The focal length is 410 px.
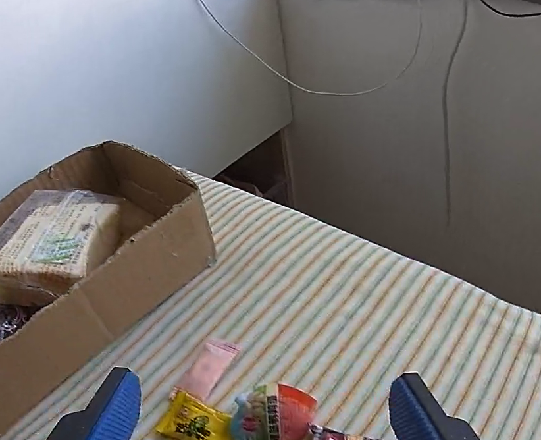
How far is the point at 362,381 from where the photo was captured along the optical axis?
20.7 centimetres

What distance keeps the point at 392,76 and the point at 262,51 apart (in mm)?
213

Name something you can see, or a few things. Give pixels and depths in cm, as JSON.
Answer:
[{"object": "striped cloth", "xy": [489, 356], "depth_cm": 20.4}, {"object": "yellow candy", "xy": [195, 428], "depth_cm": 18.8}, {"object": "cardboard box", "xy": [153, 276], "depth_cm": 25.2}, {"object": "round jelly cup", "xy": [276, 428], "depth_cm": 17.9}, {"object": "wrapped cracker pack", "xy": [54, 244], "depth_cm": 24.5}, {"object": "pink sachet", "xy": [208, 369], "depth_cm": 22.1}]

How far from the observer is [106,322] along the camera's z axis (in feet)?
0.770

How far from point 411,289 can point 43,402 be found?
0.833ft

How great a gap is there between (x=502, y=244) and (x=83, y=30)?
0.641m

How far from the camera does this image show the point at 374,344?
22.5 centimetres

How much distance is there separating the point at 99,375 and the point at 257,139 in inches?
20.83

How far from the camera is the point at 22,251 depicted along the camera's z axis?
23.7cm

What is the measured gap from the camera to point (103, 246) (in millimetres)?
273

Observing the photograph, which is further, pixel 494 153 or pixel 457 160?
pixel 457 160

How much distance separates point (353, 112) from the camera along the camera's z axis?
25.05 inches

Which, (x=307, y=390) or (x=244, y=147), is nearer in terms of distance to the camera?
(x=307, y=390)

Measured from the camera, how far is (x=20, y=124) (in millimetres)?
367

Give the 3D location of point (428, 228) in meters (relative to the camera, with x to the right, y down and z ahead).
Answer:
(0.265, 0.009, 0.646)

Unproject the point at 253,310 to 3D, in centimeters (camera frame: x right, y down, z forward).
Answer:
(-1.1, 5.8, 25.6)

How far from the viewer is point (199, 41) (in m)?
0.522

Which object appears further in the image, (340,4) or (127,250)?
(340,4)
